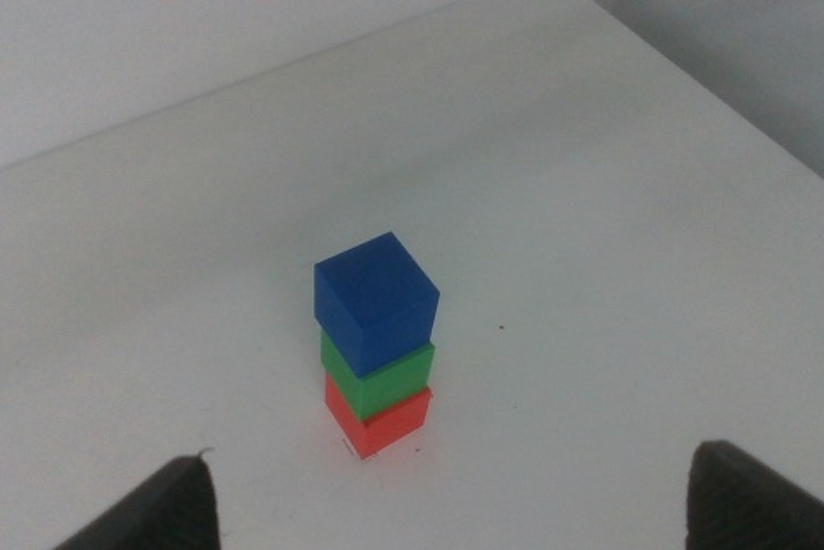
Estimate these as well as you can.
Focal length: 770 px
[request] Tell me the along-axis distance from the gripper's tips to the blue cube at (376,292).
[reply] Roughly 29.0 centimeters
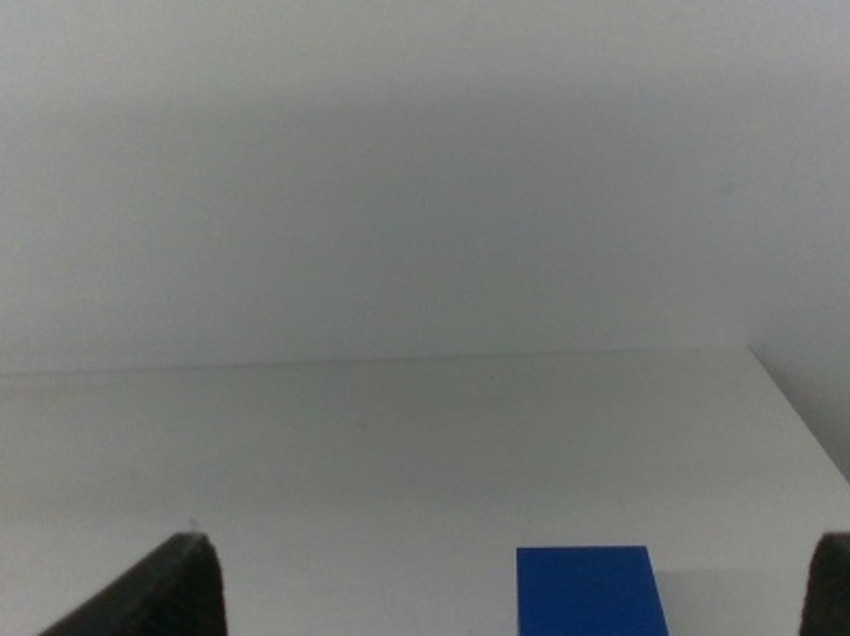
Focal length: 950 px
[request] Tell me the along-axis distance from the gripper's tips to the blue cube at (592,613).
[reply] Roughly 17.5 centimeters
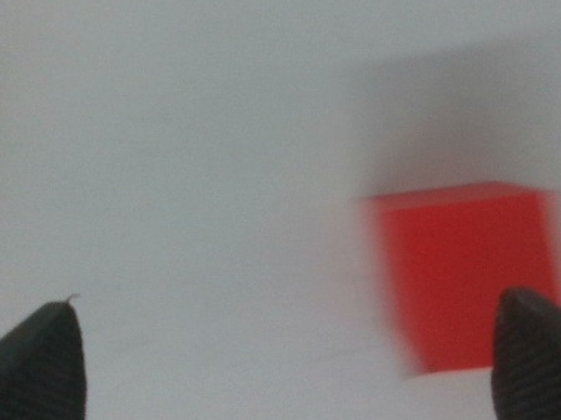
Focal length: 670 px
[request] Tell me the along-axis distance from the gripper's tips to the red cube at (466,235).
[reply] Roughly 6.9 centimeters
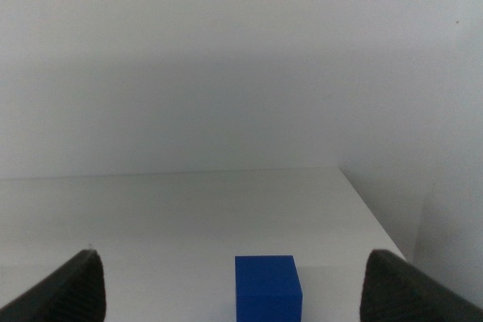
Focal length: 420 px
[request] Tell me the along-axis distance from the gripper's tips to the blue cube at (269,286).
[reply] Roughly 17.4 centimeters
